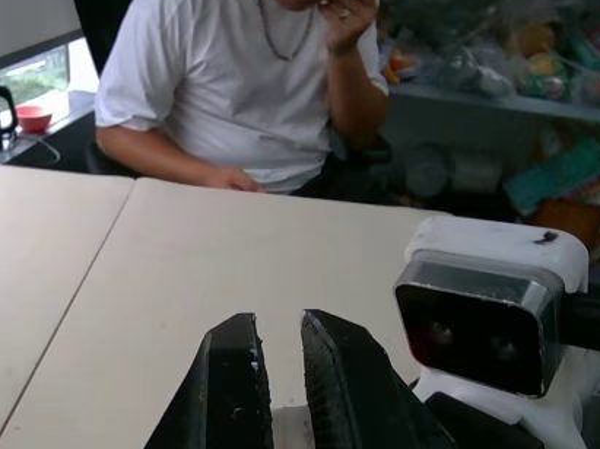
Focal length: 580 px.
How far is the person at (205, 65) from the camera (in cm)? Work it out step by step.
Physical size: about 49.0 cm
Edges: (105, 65), (377, 65)
Size in the image = 377 - 105 = 272 px
Distance = focal length * physical size / size in the image = 580 * 49.0 / 272 = 104.5 cm
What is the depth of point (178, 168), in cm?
96.4
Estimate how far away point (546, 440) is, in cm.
16.6
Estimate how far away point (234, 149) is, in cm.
102.0
